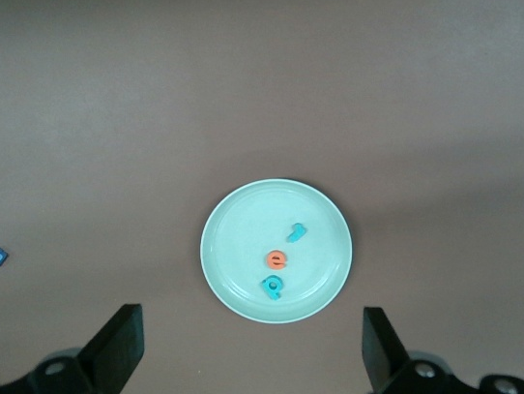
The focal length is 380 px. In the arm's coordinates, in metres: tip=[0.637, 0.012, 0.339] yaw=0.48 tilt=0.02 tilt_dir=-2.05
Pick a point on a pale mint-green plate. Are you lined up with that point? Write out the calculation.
Pale mint-green plate: pixel (251, 223)
Spot straight below the gripper: (273, 192)
Offset right in the picture ≈ -0.030 m
Offset up in the picture ≈ -0.042 m
Picture right, in the arm's axes = (cos(yaw), sin(yaw)) = (cos(0.48), sin(0.48)) = (0.887, 0.462)
Picture up, in the arm's axes = (-sin(yaw), cos(yaw)) = (-0.462, 0.887)
Move = offset right × picture right + offset up × picture up = -0.030 × (0.887, 0.462) + (-0.042) × (-0.462, 0.887) = (-0.007, -0.051) m
Target = tip + move = (0.637, 0.012) + (-0.007, -0.051) = (0.630, -0.039) m
Distance to move = √((-0.007)² + (-0.051)²) = 0.051 m
Lined up (within 0.02 m)? 0.051 ≥ 0.02, so no
